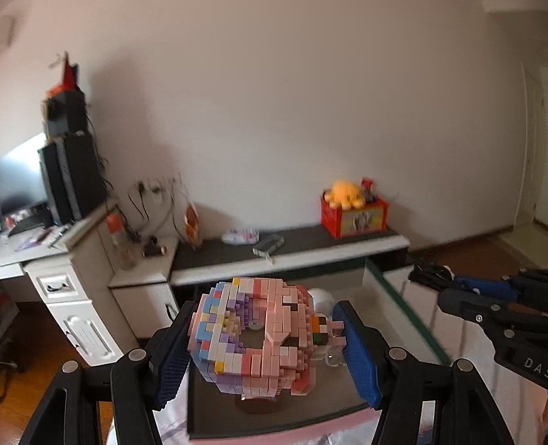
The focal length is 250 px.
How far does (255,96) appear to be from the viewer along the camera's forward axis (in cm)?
108.0

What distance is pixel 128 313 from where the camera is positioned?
3.101ft

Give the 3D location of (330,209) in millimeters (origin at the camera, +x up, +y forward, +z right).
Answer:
(69, 1210, 280)

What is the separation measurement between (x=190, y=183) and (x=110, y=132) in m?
0.51

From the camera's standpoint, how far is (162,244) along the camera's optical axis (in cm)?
115.5

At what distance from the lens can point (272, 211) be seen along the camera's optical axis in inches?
51.42

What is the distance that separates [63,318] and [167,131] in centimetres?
97.8

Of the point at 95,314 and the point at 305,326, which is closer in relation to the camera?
the point at 305,326

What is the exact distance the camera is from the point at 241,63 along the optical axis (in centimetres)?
100.6

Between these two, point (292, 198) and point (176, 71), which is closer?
point (176, 71)

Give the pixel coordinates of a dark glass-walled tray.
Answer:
[271,423]

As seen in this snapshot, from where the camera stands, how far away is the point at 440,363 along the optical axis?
189 millimetres

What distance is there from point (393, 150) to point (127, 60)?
1533 mm

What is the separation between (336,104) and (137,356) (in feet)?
4.39

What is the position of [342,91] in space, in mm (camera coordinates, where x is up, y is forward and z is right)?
(692, 1147, 362)

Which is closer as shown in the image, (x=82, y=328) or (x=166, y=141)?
(x=82, y=328)

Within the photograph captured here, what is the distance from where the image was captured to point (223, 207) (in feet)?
4.08

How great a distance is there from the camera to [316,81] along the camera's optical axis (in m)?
1.11
